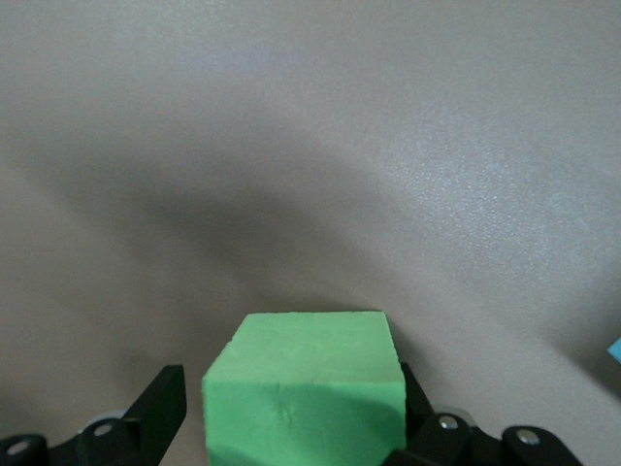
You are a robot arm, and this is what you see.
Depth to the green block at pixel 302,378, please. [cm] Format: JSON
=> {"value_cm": 10.4}
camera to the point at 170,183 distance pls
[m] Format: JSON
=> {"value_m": 0.158}
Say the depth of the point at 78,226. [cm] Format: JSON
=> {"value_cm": 16.5}
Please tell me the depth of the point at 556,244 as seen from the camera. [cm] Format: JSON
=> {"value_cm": 14.4}
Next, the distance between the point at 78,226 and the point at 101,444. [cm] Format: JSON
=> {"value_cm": 10.1}
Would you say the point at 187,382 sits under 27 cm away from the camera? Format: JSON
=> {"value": true}
